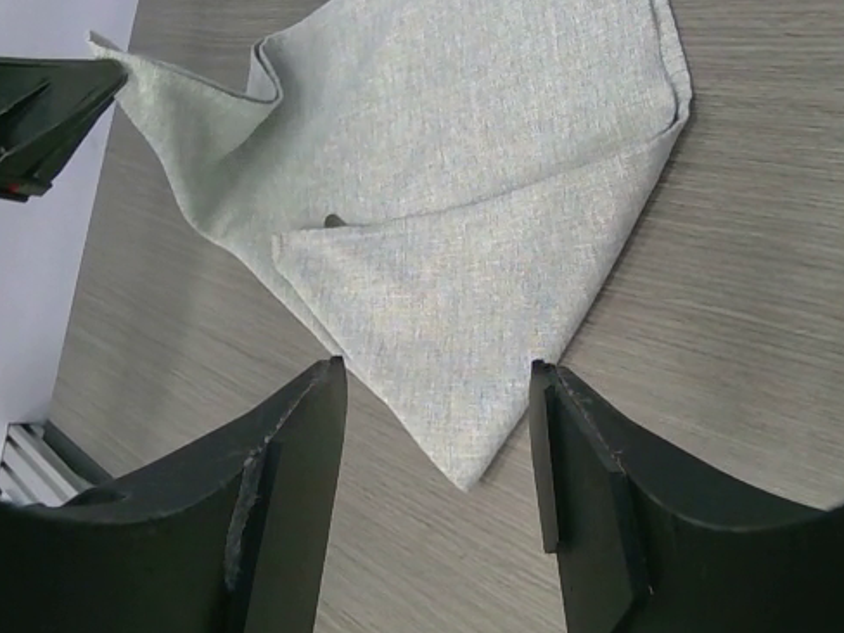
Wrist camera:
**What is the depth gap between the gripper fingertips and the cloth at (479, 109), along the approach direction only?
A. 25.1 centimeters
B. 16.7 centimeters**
A. 25.1 centimeters

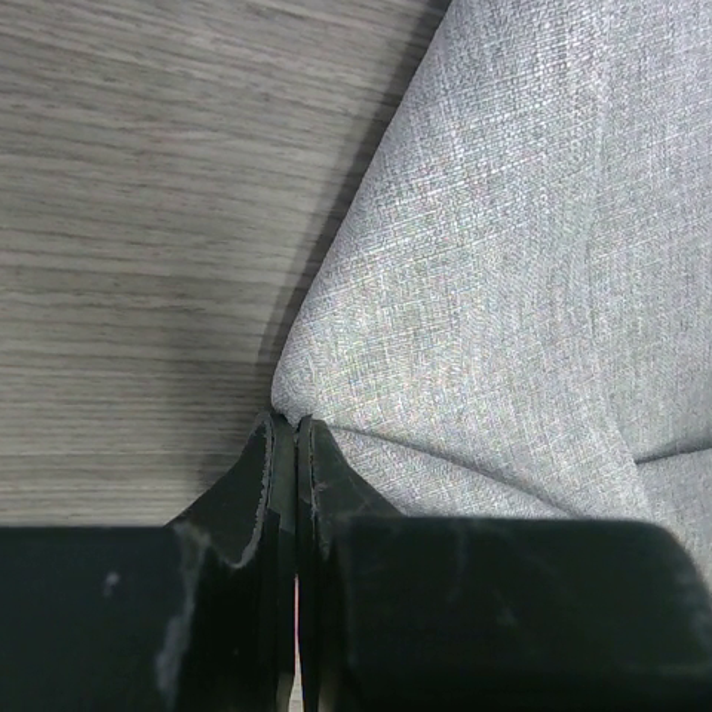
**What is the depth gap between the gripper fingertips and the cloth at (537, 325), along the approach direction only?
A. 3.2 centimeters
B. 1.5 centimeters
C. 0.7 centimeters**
A. 3.2 centimeters

